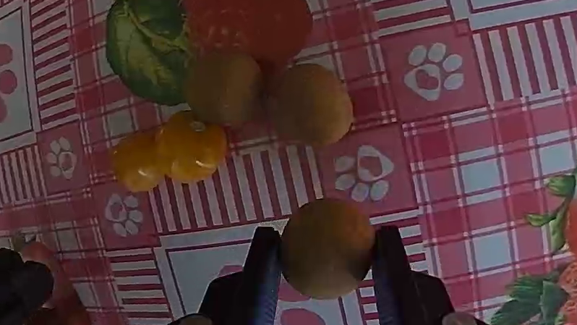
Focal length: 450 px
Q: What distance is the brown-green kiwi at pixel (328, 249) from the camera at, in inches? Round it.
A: 4
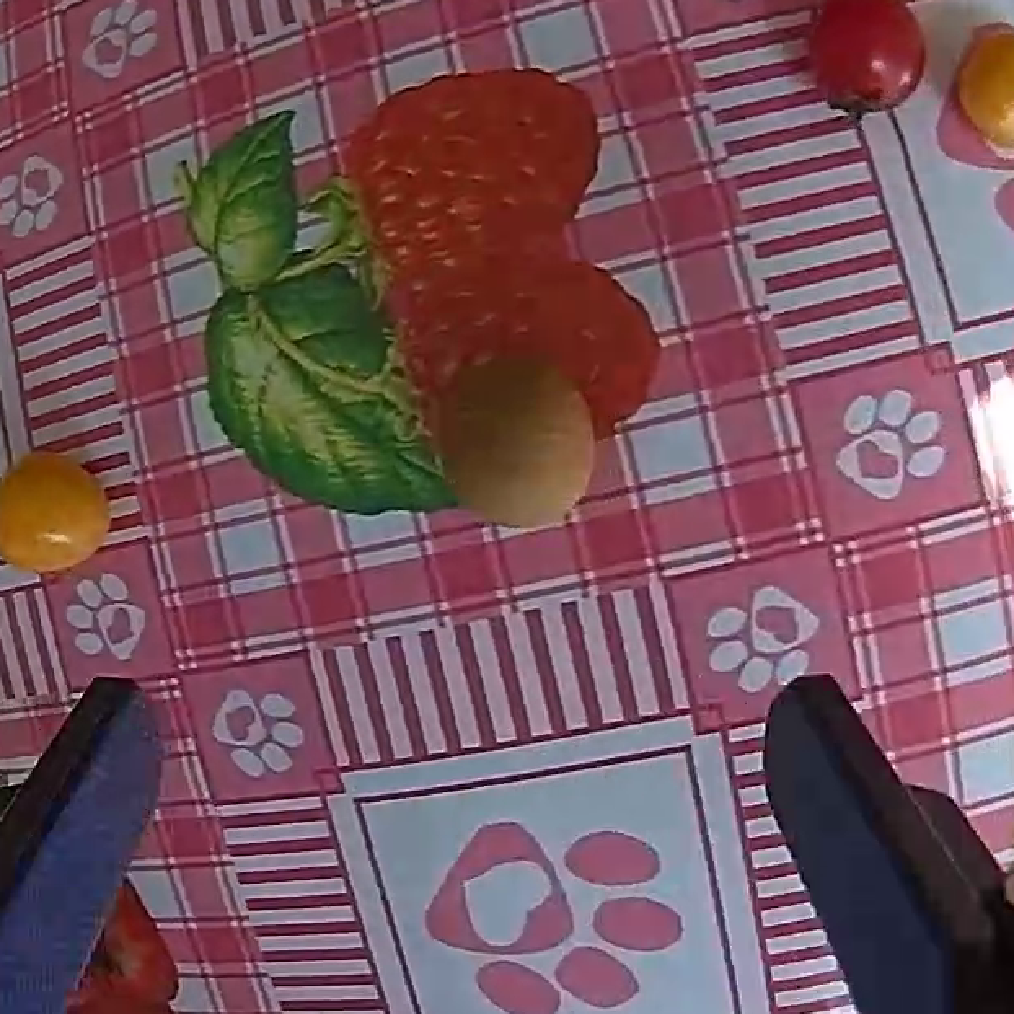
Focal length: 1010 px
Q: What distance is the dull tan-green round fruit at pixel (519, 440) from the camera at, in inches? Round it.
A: 6
